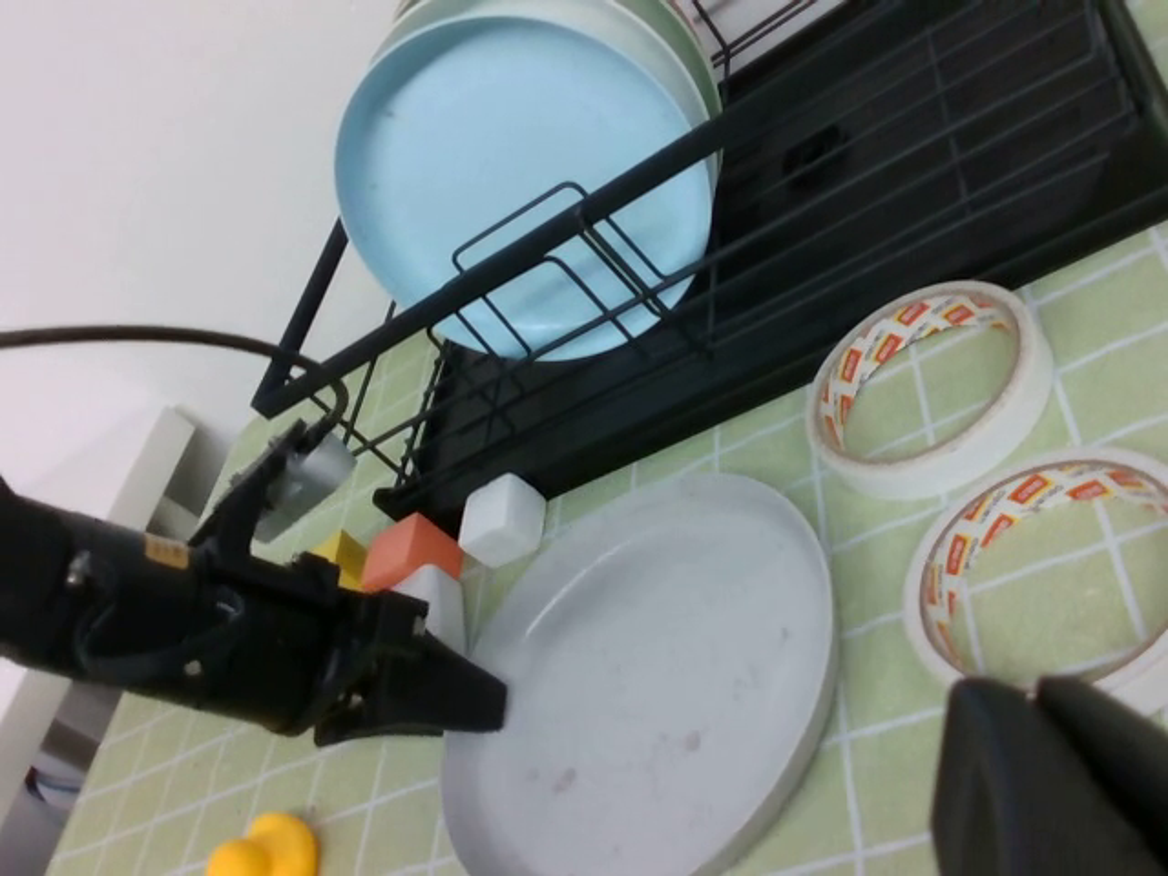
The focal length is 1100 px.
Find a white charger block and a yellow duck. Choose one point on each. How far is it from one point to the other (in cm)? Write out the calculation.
White charger block: at (504, 511), depth ≈ 54.4 cm
Yellow duck: at (278, 847), depth ≈ 50.9 cm
Gap across the image ≈ 18.2 cm
Depth gap = 54.4 - 50.9 = 3.5 cm
Straight-line distance = √(gap across the image² + depth gap²) = √(18.2² + 3.5²) = 18.5 cm
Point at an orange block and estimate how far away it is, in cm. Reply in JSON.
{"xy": [411, 546], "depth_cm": 56.5}
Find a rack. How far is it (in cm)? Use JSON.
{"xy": [915, 145], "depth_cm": 51.5}
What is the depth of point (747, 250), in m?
0.542
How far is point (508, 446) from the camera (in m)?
0.573
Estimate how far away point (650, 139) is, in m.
0.526
